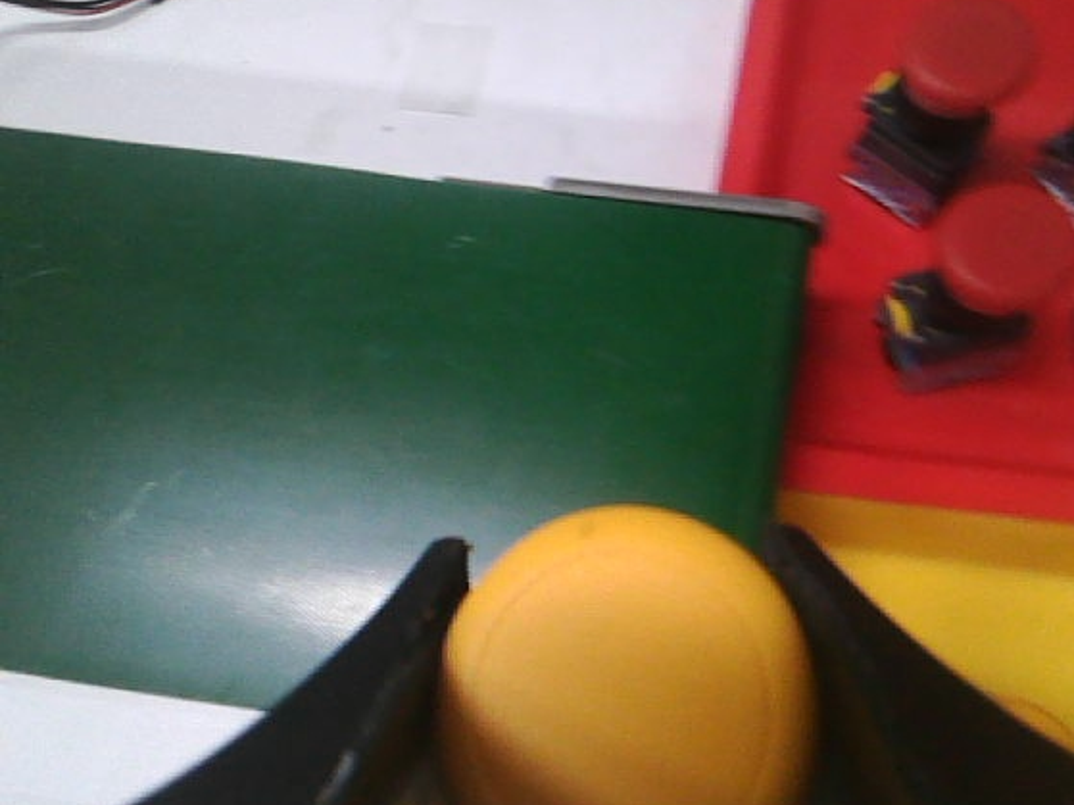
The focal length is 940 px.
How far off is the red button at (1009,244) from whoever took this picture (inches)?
9.8 in
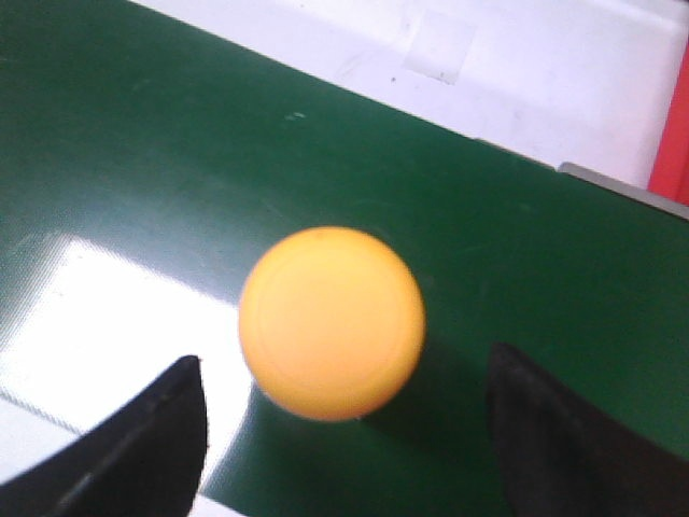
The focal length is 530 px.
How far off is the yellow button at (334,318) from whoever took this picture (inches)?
4.2 in
